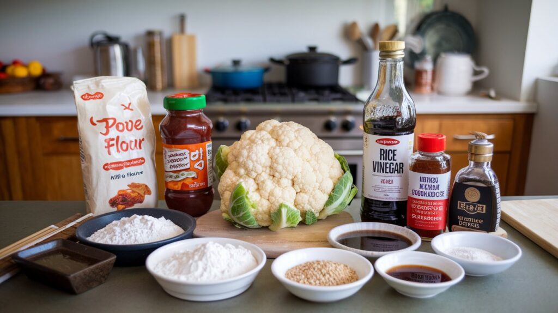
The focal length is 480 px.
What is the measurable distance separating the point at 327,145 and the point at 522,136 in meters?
1.67

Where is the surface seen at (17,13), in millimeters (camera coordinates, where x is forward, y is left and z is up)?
(2730, 1501, 822)

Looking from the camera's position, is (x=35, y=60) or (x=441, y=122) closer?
(x=441, y=122)

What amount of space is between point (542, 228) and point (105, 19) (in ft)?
8.37

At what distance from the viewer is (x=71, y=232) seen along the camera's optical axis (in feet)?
3.08

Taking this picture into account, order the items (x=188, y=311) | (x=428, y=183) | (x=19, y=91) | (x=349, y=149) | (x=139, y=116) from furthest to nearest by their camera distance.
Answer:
(x=19, y=91)
(x=349, y=149)
(x=139, y=116)
(x=428, y=183)
(x=188, y=311)

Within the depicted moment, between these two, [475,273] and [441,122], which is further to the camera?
[441,122]

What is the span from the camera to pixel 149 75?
2.76 m

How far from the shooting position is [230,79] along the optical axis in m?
2.53

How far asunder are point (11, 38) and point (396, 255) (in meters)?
2.76

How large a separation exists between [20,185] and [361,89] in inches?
74.8

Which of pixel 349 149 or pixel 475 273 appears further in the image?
pixel 349 149

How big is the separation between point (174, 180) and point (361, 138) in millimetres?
1346

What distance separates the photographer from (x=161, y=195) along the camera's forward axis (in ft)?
7.22

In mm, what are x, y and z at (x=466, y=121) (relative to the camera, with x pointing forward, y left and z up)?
(2309, -912, 168)

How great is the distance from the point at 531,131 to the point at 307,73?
116 centimetres

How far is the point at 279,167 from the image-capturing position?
3.35 ft

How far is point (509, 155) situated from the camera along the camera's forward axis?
2375 millimetres

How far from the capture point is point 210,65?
286cm

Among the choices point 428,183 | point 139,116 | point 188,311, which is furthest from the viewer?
point 139,116

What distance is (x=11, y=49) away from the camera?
9.13ft

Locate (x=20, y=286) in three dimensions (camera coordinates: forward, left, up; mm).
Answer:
(802, 437, -219)

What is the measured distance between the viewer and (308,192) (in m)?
1.02
